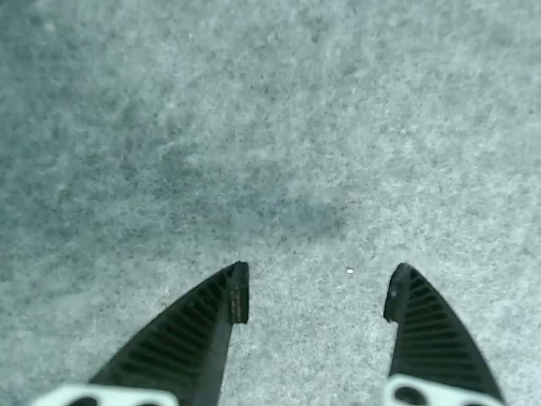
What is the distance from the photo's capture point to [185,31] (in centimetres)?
12.5

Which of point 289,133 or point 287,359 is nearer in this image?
point 289,133

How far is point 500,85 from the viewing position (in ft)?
0.436

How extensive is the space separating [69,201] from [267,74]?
0.273 feet

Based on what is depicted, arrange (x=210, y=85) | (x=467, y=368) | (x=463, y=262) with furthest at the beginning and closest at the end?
(x=463, y=262) → (x=210, y=85) → (x=467, y=368)

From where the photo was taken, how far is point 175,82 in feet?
0.421

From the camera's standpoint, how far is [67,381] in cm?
15.3

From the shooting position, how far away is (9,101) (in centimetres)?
12.8

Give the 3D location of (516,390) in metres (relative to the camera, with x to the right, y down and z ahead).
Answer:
(0.102, 0.080, 0.163)

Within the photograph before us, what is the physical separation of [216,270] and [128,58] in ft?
0.263

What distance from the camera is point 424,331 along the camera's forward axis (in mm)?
93

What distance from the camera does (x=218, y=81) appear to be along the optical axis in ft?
0.423

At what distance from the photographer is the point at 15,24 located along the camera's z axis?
0.123 m

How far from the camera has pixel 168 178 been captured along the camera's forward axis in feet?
0.447

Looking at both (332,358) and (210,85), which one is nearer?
(210,85)

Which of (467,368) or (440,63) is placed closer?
(467,368)

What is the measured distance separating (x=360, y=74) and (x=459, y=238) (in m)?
0.073

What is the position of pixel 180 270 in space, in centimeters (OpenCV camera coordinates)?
(-3.8, 2.5, 14.5)

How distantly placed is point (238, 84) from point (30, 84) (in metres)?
0.069

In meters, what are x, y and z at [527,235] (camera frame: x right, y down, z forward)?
(0.096, 0.012, 0.148)

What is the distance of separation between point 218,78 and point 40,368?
13.3cm

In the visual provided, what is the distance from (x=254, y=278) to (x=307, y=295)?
22 millimetres

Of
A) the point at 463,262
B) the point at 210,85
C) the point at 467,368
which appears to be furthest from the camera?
the point at 463,262
